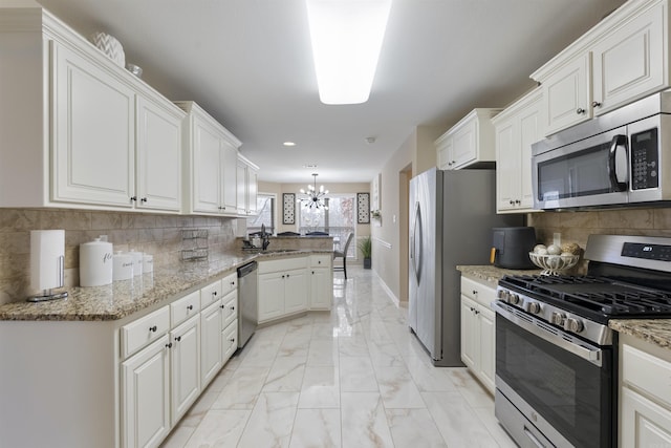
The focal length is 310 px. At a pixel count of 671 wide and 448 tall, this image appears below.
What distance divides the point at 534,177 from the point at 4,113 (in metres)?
2.83

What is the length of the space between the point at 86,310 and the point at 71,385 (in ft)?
1.04

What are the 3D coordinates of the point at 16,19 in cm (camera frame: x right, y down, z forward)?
(-135, -86, 132)

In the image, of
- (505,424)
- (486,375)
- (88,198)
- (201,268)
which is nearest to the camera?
(88,198)

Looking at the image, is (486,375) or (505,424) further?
(486,375)

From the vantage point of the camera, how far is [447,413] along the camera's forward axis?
6.77 ft

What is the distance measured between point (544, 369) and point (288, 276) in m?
2.99

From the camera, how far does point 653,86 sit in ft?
4.26

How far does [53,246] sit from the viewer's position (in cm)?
151

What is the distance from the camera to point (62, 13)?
1734mm

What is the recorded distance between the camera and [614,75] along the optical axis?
1491mm

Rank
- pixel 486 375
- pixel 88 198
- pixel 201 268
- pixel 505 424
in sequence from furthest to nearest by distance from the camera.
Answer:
pixel 201 268, pixel 486 375, pixel 505 424, pixel 88 198

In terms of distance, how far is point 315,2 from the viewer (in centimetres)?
148

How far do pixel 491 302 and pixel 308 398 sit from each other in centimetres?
144

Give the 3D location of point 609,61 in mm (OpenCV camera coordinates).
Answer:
(1331, -789, 1520)

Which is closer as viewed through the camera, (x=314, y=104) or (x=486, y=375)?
(x=486, y=375)

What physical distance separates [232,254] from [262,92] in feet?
7.05

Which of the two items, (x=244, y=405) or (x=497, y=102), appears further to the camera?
(x=497, y=102)

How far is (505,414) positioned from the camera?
6.05ft

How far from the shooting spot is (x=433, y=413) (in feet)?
6.77

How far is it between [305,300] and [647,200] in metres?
3.59

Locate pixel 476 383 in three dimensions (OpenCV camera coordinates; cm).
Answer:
(112, 126, 248)

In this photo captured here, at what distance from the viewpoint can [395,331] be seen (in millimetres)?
3643
